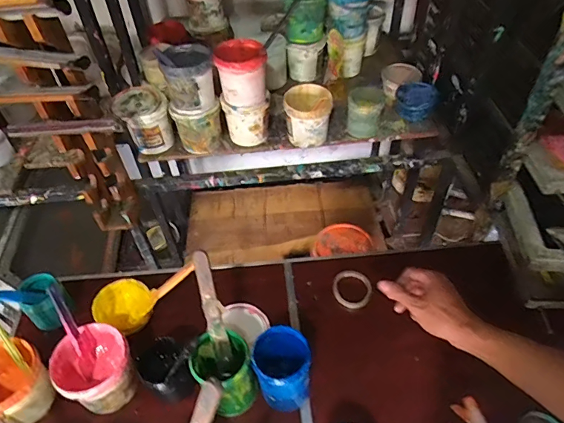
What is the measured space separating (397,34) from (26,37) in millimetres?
1188

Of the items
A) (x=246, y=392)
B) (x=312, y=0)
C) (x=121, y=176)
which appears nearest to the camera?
(x=246, y=392)

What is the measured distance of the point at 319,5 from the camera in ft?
3.934

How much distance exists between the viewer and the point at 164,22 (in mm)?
1448

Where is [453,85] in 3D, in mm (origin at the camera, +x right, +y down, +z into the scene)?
(453, -332, 1113)

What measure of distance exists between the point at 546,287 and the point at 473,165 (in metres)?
0.372

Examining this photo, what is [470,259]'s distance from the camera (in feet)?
3.302

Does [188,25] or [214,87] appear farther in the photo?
[188,25]

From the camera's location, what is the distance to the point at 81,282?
958 millimetres

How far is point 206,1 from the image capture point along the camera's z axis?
1288 mm

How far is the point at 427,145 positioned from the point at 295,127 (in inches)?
15.58

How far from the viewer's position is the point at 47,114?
80.5 centimetres

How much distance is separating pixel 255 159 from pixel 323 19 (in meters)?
0.885

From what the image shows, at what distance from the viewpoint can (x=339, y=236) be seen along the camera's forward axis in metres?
1.505

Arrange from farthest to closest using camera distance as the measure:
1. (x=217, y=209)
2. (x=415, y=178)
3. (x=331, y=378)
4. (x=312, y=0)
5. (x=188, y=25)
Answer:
(x=217, y=209) > (x=415, y=178) > (x=188, y=25) > (x=312, y=0) > (x=331, y=378)

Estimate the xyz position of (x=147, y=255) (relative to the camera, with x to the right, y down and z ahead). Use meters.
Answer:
(-0.413, 0.135, 1.292)

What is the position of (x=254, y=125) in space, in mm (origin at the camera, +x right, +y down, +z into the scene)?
(-73, -225, 1099)

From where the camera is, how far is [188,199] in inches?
72.75

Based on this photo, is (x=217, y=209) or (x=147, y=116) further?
(x=217, y=209)

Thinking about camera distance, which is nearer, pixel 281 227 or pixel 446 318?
pixel 446 318

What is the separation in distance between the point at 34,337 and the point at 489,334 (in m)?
0.855

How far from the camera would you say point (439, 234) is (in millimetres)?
1744

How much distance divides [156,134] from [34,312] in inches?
20.13
